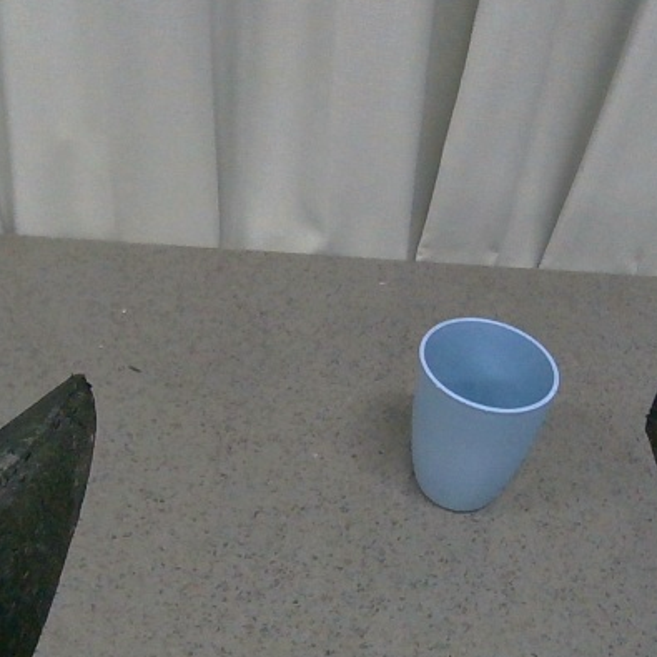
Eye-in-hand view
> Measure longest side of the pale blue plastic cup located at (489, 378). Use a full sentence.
The span of the pale blue plastic cup located at (489, 378) along its longest direction is 11.7 cm.
